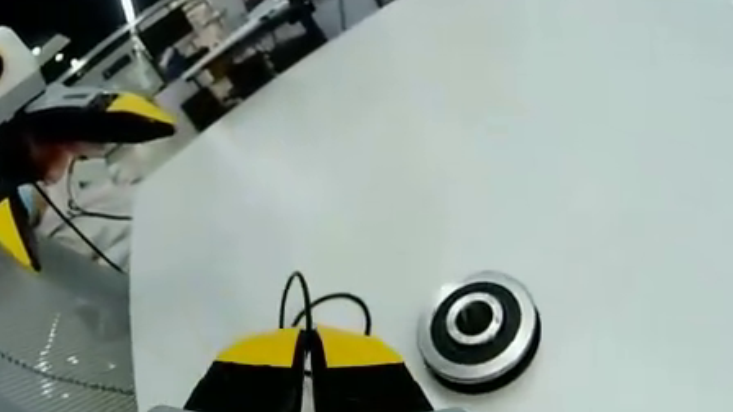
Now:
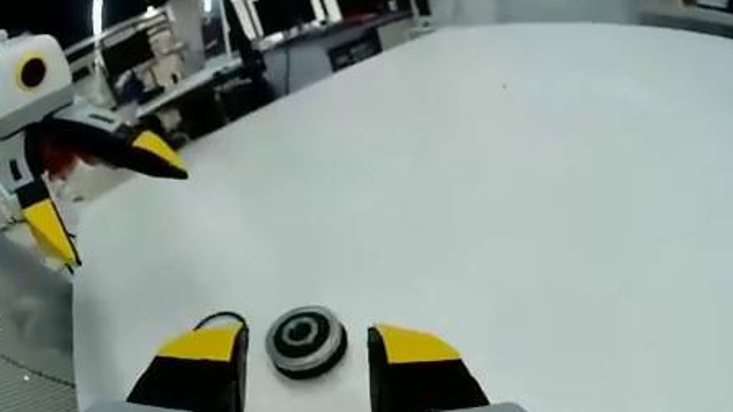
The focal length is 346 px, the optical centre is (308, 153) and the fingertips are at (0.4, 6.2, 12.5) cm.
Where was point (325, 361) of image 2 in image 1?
[519, 363]
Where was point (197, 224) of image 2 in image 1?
[254, 189]
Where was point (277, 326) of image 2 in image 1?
[432, 312]
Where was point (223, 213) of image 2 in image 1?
[280, 172]
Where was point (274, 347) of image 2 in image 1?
[431, 345]
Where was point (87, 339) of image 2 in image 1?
[148, 338]
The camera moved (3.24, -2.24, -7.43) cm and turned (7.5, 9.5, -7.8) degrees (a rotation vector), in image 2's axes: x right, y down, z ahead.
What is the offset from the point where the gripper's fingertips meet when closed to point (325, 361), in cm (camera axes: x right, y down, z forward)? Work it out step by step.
In image 1: (519, 363)
Lens distortion: too large to triangulate
Depth by eye ≈ 15.0 cm
Right of the camera ≈ 0.8 cm
Down from the camera ≈ 10.3 cm
Offset = (right, down, depth) - fingertips = (0.8, 10.3, 15.0) - (0.4, 6.2, 12.5) = (0.4, 4.1, 2.5) cm
Between the fingers? no
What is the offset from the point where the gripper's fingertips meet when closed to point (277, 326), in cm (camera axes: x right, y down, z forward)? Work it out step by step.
In image 1: (432, 312)
Lens distortion: too large to triangulate
Depth by eye ≈ 17.4 cm
Right of the camera ≈ -1.7 cm
Down from the camera ≈ 9.5 cm
Offset = (right, down, depth) - fingertips = (-1.7, 9.5, 17.4) - (0.4, 6.2, 12.5) = (-2.1, 3.3, 4.9) cm
Between the fingers? no
